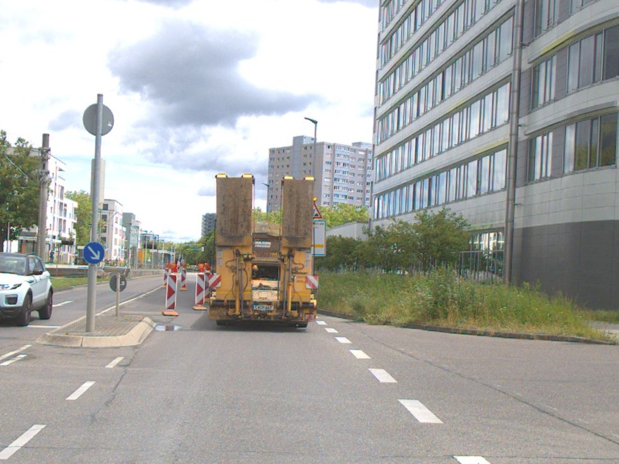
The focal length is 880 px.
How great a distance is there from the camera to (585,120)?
3683 centimetres

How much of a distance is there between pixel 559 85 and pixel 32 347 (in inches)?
1187

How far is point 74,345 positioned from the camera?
15632 millimetres

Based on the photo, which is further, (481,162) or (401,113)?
(401,113)

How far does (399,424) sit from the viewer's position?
8804 millimetres

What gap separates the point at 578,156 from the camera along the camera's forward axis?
36978 mm

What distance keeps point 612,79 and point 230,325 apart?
20871mm

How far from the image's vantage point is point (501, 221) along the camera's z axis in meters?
46.3

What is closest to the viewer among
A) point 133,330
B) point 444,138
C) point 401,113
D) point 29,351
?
point 29,351

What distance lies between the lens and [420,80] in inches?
2599

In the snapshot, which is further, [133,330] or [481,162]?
[481,162]

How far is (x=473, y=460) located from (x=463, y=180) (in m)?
47.0

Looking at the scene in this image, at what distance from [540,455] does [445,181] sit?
165 feet

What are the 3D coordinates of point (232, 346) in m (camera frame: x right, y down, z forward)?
(-1.45, 2.06, 16.65)

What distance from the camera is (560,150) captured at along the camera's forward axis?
1538 inches

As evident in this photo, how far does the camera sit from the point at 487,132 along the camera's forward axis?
49.5m

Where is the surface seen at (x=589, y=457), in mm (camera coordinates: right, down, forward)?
(2333, 1798, 7450)

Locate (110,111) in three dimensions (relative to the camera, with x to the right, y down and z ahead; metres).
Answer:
(-3.84, -2.22, 16.97)

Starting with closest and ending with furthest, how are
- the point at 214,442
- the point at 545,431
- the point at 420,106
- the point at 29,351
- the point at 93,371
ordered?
the point at 214,442
the point at 545,431
the point at 93,371
the point at 29,351
the point at 420,106

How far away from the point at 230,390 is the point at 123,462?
4.02 metres

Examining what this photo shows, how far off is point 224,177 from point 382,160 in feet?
194

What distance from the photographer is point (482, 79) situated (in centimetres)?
5096
